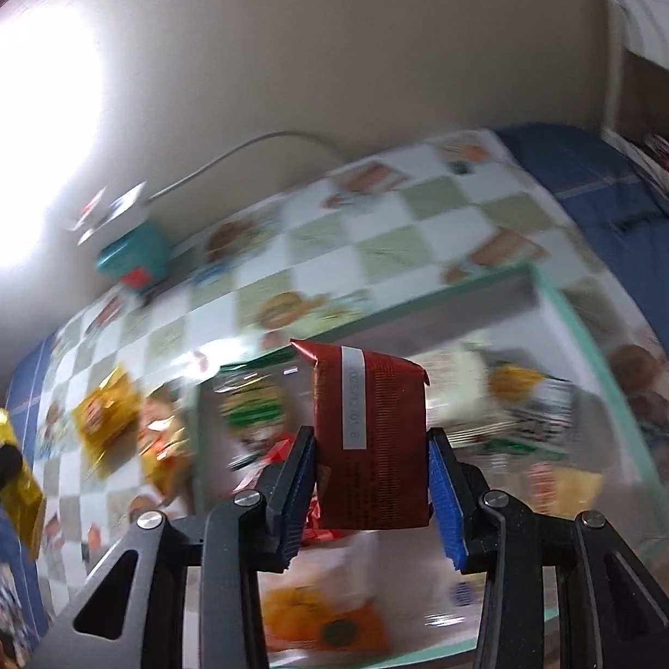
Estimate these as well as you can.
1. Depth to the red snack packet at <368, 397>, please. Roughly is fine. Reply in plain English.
The distance between the camera and the red snack packet at <368, 397> comes out to 4 inches.
